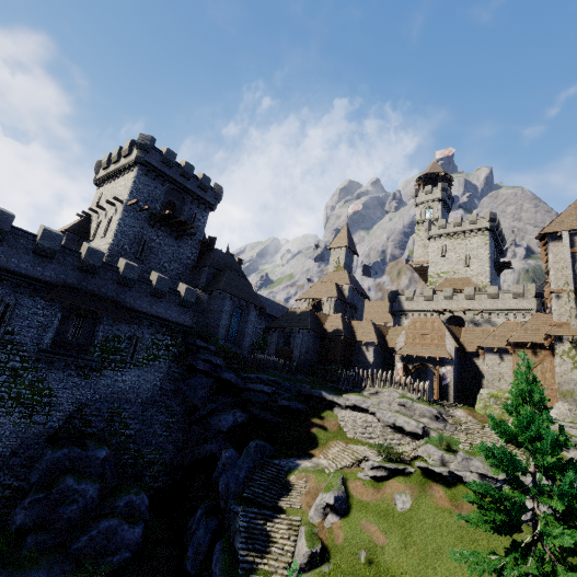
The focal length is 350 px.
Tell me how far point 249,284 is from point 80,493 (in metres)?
25.0

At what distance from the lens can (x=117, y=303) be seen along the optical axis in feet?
91.0

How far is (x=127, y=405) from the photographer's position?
28233 mm

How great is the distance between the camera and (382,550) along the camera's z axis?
2012 centimetres

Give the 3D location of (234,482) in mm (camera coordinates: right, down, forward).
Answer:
(-3972, 14278, 26393)

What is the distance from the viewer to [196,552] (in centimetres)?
2360

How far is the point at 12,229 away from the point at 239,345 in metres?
22.4

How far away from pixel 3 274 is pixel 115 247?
1201 cm

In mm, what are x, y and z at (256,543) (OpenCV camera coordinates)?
(-1889, 15103, 21332)

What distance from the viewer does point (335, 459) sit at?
29.3 m

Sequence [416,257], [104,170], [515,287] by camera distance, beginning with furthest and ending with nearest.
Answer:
[416,257]
[515,287]
[104,170]

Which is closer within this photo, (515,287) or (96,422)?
(96,422)

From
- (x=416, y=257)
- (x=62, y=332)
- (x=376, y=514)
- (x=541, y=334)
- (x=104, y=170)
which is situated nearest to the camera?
(x=376, y=514)

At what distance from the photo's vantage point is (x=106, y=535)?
863 inches

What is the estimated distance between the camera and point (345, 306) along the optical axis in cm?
5108

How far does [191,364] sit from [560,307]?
3187 cm

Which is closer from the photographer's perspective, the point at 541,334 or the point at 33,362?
the point at 33,362

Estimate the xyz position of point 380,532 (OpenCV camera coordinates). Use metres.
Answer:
(5.37, 14.22, 21.05)

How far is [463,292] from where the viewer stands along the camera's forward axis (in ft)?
176

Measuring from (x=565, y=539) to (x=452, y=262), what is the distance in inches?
2226

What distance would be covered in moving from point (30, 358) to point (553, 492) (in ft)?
93.5

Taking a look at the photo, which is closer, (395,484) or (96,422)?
(395,484)

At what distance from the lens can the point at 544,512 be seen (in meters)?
12.0
